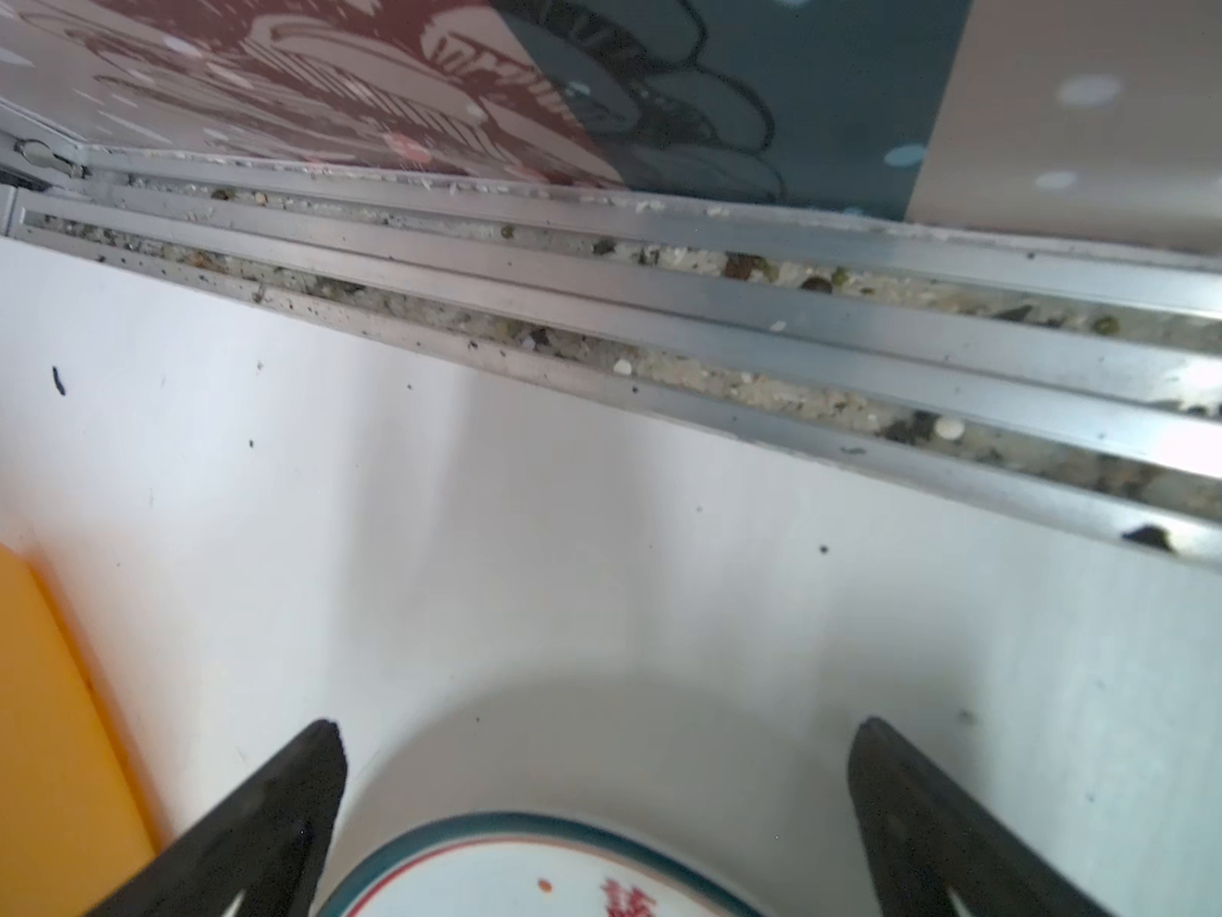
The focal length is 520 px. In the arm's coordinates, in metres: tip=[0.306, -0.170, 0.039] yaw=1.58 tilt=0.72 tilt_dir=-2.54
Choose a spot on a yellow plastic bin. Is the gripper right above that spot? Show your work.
Yellow plastic bin: pixel (7, 826)
Where the gripper would land: (645, 696)
Error right in the image ≈ -0.178 m
Error up in the image ≈ -0.043 m
Image right, in the arm's axes = (cos(yaw), sin(yaw)) = (cos(1.58), sin(1.58)) = (-0.009, 1.000)
Image up, in the arm's axes = (-sin(yaw), cos(yaw)) = (-1.000, -0.009)
Move = error right · image right + error up · image up = -0.178 · (-0.009, 1.000) + (-0.043) · (-1.000, -0.009) = (0.045, -0.178) m
Target = tip + move = (0.306, -0.170) + (0.045, -0.178) = (0.351, -0.348) m
Length of the move = √(0.045² + (-0.178)²) = 0.184 m
Lined up (within 0.02 m)? 0.184 ≥ 0.02, so no
